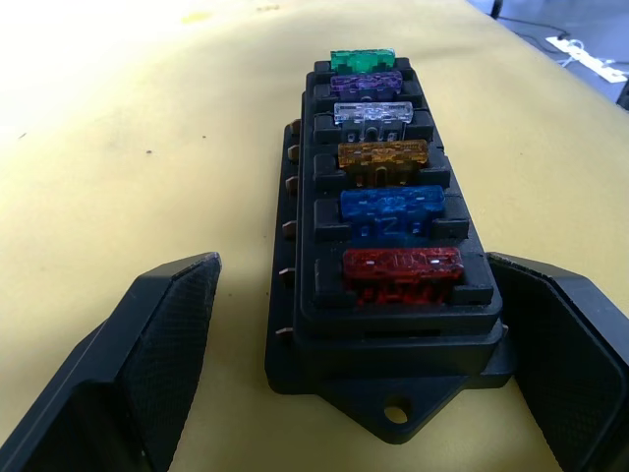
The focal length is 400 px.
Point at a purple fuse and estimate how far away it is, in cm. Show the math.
Pixel: (378, 86)
Edge pixels: (333, 90), (401, 85)
Size in pixels = sqrt((401 - 333)^2 + (90 - 85)^2) = 68 px
Physical size: about 2.1 cm
Distance = focal length * physical size / size in pixels = 400 * 2.1 / 68 = 12.4 cm
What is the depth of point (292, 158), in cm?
13.1
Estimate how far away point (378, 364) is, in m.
0.078
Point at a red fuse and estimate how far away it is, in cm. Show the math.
Pixel: (383, 275)
Edge pixels: (344, 276), (462, 275)
Size in pixels = sqrt((462 - 344)^2 + (276 - 275)^2) = 118 px
Physical size: about 2.2 cm
Distance = focal length * physical size / size in pixels = 400 * 2.2 / 118 = 7.5 cm
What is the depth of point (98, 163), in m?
0.150
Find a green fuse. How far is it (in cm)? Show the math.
Pixel: (359, 61)
Edge pixels: (331, 62), (394, 60)
Size in pixels = sqrt((394 - 331)^2 + (62 - 60)^2) = 63 px
Physical size: about 2.2 cm
Distance = focal length * physical size / size in pixels = 400 * 2.2 / 63 = 14.0 cm
